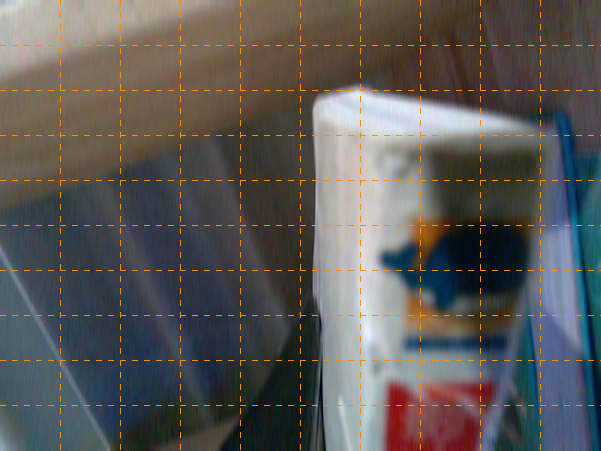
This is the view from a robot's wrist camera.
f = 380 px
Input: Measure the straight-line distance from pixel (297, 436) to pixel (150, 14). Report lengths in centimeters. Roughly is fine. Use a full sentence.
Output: In the real scene, pixel (297, 436) and pixel (150, 14) are separated by 9 centimetres, point to point.
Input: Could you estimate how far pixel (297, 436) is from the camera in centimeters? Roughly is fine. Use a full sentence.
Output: The camera is separated from pixel (297, 436) by 6 centimetres.
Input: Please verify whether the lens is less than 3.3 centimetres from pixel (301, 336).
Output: No
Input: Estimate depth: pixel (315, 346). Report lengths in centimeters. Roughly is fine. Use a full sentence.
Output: Pixel (315, 346) has a depth from the camera of 8 centimetres.
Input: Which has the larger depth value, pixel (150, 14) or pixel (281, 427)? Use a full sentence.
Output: Looking at pixel (150, 14) and pixel (281, 427), the one further back is pixel (150, 14).
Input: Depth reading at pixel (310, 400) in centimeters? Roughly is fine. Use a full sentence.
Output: Pixel (310, 400) sits 7 centimetres from the camera.
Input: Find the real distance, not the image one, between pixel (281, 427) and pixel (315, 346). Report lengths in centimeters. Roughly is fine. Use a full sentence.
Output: The distance separating pixel (281, 427) and pixel (315, 346) is roughly 2 centimetres.
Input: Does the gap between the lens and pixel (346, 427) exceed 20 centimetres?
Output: No
